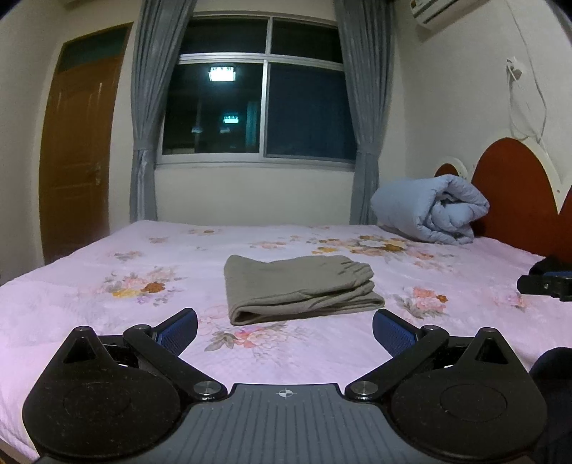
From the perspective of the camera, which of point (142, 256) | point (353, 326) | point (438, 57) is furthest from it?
point (438, 57)

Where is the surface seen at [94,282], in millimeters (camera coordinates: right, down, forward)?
(-469, 82, 534)

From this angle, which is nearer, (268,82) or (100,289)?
(100,289)

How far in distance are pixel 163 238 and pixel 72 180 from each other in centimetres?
145.1

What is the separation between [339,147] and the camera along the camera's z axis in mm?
2063

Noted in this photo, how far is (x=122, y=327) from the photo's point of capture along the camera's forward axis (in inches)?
14.38

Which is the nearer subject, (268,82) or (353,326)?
(353,326)

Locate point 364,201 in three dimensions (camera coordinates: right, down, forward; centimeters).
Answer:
(60.5, -36.4, 200.3)

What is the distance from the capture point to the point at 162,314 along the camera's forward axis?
42.7cm

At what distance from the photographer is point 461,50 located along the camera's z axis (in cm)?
111.2

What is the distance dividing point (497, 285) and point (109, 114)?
2.527 metres

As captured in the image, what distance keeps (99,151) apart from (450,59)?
2.699 metres

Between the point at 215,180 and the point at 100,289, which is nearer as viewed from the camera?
the point at 100,289

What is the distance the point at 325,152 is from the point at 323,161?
8.1cm

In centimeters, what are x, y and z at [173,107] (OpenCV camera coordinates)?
(-88.8, -111.6, 177.7)

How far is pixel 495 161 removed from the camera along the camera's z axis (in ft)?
3.422

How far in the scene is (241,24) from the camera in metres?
1.683

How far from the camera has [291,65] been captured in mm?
1844

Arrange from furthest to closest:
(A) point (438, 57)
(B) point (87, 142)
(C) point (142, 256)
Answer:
(B) point (87, 142) > (A) point (438, 57) > (C) point (142, 256)

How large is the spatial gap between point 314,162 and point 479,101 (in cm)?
133.7

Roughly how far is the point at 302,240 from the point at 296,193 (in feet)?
3.265

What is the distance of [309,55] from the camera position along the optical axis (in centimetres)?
184.3

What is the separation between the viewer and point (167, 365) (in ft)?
0.230
